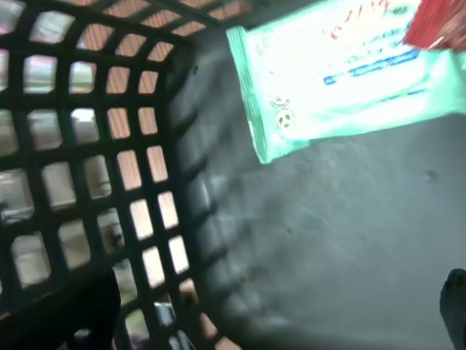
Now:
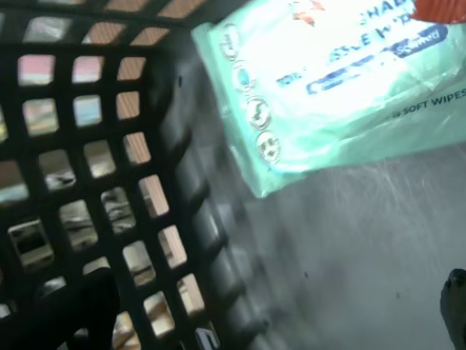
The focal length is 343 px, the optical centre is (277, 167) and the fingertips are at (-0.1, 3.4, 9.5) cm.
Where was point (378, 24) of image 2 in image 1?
[377, 45]
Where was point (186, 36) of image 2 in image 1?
[217, 34]
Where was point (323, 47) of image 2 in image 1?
[340, 54]
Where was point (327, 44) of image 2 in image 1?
[343, 53]
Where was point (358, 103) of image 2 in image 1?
[358, 93]
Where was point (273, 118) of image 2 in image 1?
[291, 100]
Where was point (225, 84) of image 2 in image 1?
[253, 73]
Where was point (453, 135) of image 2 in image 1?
[415, 116]
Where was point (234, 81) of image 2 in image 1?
[263, 71]
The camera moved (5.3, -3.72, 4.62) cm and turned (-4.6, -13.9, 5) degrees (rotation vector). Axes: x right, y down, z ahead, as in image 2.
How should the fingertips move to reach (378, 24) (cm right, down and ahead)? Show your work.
In image 1: (377, 45)
Lens distortion: small
With the camera's turn undone = (377, 45) rotated by (4.6, 13.9, -5) degrees = (467, -16)
Parallax in x = 467 - 378 = 89 px
Pixels from centre = 467 - 277 = 190 px
Depth = (focal length · move right - pixels from centre · move ahead) / parallax = (343 · 5.3 - 190 · 4.62) / 89 = (1817.9 - 877.8) / 89 = 940.1 / 89 = 10.6 cm
Right of the camera = (x - centre x) · depth / focal length = (378 - 277) · 10.6 / 343 = 3.1 cm
Down from the camera = (y - centre y) · depth / focal length = (24 - 167) · 10.6 / 343 = -4.4 cm
Offset = (right, down, depth) - fingertips = (3.1, -4.4, 10.6) - (-0.1, 3.4, 9.5) = (3.2, -7.8, 1.1) cm
Is that point where the fingertips would close? no
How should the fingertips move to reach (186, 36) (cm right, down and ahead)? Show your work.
In image 1: (217, 34)
Lens distortion: small
With the camera's turn undone = (217, 34) rotated by (4.6, 13.9, -5) degrees = (287, 6)
Parallax in x = 287 - 186 = 101 px
Pixels from centre = 287 - 277 = 10 px
Depth = (focal length · move right - pixels from centre · move ahead) / parallax = (343 · 5.3 - 10 · 4.62) / 101 = (1817.9 - 46.2) / 101 = 1771.7 / 101 = 17.5 cm
Right of the camera = (x - centre x) · depth / focal length = (186 - 277) · 17.5 / 343 = -4.6 cm
Down from the camera = (y - centre y) · depth / focal length = (36 - 167) · 17.5 / 343 = -6.7 cm
Offset = (right, down, depth) - fingertips = (-4.6, -6.7, 17.5) - (-0.1, 3.4, 9.5) = (-4.5, -10.1, 8.0) cm
Is that point where the fingertips would close? no
